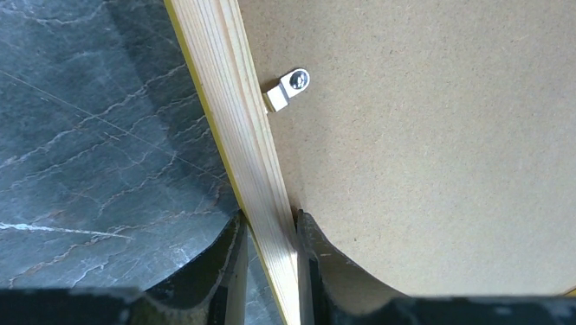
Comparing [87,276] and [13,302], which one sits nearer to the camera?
[13,302]

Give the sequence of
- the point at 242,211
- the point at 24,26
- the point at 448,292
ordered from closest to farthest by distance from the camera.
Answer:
the point at 24,26, the point at 242,211, the point at 448,292

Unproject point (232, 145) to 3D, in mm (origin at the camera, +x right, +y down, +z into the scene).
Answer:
(-19, -6, 127)

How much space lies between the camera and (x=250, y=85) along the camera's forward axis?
4.64 inches

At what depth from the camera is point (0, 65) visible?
0.09 metres

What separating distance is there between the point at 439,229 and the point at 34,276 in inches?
7.71

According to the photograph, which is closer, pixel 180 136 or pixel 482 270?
pixel 180 136

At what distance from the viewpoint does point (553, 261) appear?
29.7 cm

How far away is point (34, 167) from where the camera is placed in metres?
0.11

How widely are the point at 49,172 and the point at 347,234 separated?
12.9 cm

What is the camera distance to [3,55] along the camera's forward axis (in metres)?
0.09

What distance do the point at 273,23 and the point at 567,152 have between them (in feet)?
0.66

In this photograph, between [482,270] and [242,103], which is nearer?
[242,103]

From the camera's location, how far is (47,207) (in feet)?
0.39

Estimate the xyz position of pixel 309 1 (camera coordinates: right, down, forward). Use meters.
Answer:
(0.007, -0.049, 0.117)

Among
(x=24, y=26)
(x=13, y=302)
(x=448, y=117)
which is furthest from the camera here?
(x=448, y=117)

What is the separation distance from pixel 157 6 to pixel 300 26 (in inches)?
1.69

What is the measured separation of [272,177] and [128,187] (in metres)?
0.05

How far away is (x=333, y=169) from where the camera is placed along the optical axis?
0.517 ft

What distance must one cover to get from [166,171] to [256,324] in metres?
0.11

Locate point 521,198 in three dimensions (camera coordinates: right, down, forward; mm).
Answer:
(141, 22, 228)

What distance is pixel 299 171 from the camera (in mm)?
150

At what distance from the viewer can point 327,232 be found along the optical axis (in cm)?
17.7
